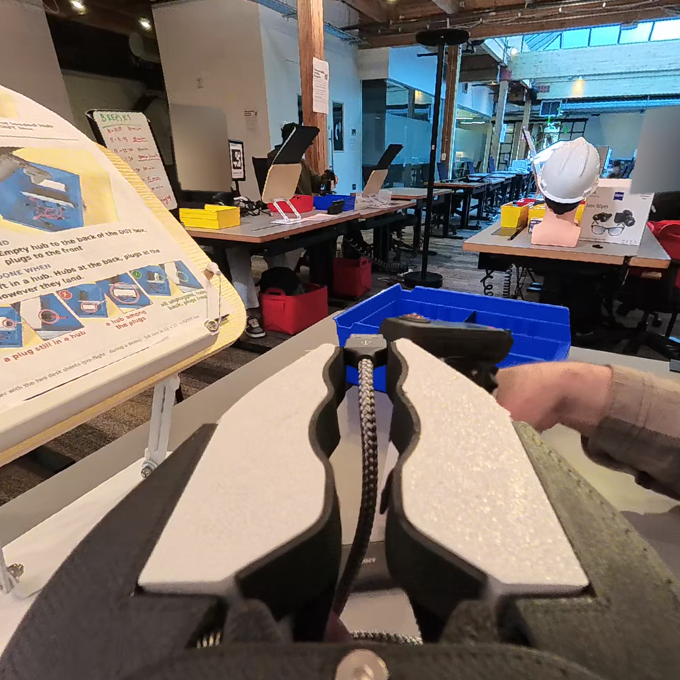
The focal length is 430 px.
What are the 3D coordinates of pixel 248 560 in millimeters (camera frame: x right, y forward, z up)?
(-14, 63, -34)

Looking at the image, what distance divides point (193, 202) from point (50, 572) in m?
2.869

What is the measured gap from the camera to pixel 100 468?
470 mm

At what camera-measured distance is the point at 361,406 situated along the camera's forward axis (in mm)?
124

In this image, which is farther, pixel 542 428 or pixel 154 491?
pixel 542 428

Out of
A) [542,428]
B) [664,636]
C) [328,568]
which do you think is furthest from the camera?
[542,428]

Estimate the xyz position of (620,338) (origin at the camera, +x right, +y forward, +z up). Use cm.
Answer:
(174.5, 256.4, -1.3)

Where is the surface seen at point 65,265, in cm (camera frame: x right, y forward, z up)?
(-19.5, 32.6, 4.9)

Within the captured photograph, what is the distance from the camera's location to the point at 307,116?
4.540 metres

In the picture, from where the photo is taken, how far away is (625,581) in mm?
57

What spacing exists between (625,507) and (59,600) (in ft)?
1.539

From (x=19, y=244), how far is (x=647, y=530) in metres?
0.550

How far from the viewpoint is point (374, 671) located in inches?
1.82

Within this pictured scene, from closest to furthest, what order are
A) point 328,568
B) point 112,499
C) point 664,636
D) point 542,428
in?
point 664,636 < point 328,568 < point 542,428 < point 112,499

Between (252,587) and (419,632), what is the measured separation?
0.290 m

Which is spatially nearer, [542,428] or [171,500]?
[171,500]

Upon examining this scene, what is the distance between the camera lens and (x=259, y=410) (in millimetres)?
97

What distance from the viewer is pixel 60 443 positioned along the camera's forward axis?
187.1 cm

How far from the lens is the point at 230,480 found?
0.257 ft

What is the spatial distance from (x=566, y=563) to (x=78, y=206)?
0.409m

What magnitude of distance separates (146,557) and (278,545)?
20 mm

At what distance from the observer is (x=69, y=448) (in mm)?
1832
